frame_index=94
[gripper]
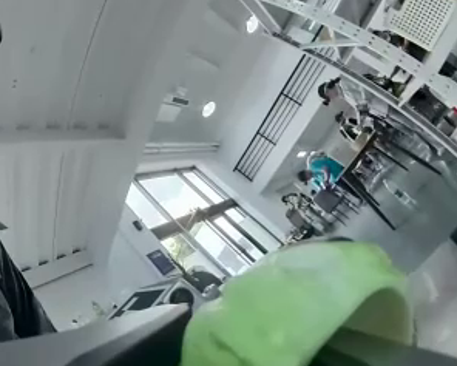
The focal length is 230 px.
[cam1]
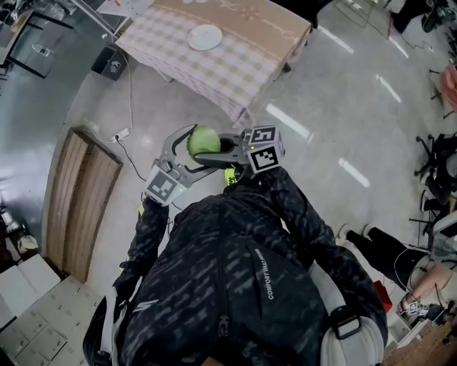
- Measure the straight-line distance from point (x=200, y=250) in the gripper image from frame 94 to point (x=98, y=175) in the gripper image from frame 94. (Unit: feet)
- 9.0 feet
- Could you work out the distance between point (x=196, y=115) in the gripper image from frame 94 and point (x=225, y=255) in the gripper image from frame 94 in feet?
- 13.7 feet
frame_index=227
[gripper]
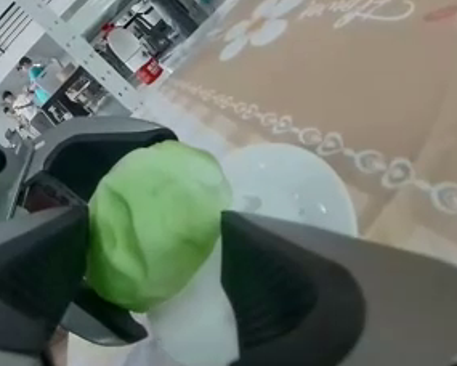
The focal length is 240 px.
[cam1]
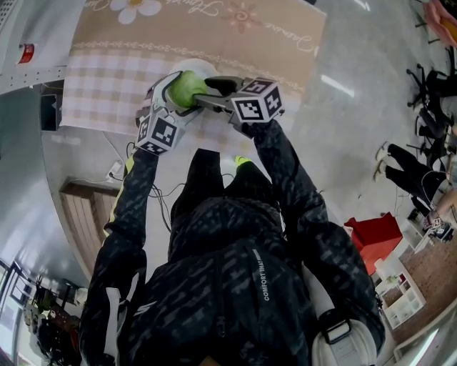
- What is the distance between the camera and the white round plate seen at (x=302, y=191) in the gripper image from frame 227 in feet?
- 0.5 feet
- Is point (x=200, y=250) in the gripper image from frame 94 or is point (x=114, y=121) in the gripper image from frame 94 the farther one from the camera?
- point (x=200, y=250) in the gripper image from frame 94
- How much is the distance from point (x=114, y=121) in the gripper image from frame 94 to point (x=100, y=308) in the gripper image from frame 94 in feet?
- 6.2 feet
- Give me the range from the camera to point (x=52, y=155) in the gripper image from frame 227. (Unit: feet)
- 0.5 feet
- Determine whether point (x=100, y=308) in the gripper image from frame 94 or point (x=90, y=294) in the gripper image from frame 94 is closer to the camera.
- point (x=100, y=308) in the gripper image from frame 94
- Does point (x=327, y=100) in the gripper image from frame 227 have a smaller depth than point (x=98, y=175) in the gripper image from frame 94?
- yes
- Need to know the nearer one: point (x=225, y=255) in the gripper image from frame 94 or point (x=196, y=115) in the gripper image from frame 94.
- point (x=225, y=255) in the gripper image from frame 94
